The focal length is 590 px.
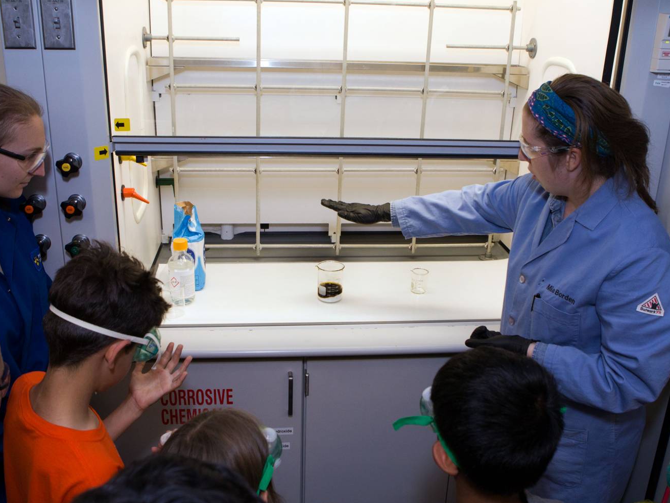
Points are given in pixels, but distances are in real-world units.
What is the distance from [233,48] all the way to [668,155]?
5.89ft

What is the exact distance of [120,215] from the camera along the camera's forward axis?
1977mm

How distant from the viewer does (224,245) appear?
2.53 metres

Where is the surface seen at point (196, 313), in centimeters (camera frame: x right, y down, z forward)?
(-46, 21, 195)

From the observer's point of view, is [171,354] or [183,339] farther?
[183,339]

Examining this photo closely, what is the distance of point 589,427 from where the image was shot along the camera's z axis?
5.16 feet

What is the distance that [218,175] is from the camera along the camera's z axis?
2650mm

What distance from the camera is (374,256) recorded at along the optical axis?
254 centimetres

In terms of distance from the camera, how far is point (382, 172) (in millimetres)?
2755

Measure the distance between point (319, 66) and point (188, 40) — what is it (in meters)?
0.57

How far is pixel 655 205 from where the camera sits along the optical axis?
1.62 meters

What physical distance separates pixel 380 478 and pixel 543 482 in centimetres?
59

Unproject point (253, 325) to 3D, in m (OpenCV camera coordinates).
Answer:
(-0.26, 0.24, 1.90)

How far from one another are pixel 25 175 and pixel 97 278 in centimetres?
42

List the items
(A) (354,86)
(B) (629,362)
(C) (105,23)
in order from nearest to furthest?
1. (B) (629,362)
2. (C) (105,23)
3. (A) (354,86)

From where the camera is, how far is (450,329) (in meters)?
1.91

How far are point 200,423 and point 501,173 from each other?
219cm

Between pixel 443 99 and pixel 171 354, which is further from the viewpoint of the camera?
pixel 443 99

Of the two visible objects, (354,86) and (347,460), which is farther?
(354,86)

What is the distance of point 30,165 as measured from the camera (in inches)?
56.9

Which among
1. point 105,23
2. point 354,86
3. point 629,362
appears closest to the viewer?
point 629,362

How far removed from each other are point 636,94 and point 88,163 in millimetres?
1656

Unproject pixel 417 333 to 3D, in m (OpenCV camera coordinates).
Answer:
(0.26, 0.26, 1.89)
